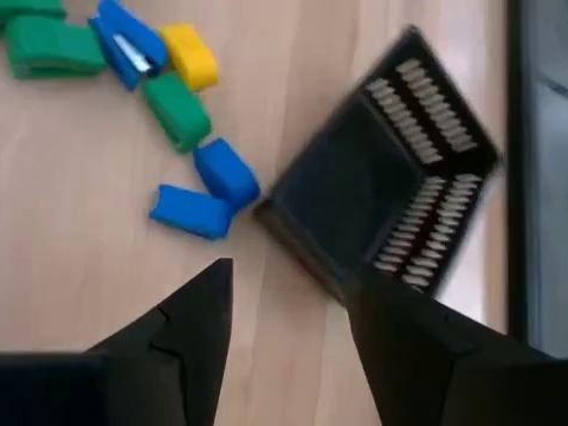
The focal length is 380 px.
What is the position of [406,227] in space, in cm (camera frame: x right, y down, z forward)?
(8.5, 1.0, 27.6)

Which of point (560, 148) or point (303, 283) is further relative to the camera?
point (560, 148)

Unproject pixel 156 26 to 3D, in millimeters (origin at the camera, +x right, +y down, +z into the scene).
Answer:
(-69, -101, 203)

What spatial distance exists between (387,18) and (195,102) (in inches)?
7.83

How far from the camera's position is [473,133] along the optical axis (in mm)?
272

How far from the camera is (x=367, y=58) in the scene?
29.0cm

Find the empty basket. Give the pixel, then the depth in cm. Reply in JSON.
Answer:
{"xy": [391, 175], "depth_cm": 28.7}

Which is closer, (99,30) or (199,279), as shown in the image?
(199,279)

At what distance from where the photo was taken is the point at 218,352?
8.5 centimetres

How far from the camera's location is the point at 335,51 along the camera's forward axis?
0.896ft

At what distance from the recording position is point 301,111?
25.0 cm

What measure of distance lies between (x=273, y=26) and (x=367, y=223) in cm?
14.3

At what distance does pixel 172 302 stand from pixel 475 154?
0.867ft

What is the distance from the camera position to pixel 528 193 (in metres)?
0.373

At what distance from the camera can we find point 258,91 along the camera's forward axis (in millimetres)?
234

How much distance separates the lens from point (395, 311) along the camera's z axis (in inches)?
3.06

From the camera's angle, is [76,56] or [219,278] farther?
[76,56]

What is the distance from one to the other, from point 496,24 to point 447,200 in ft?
0.789
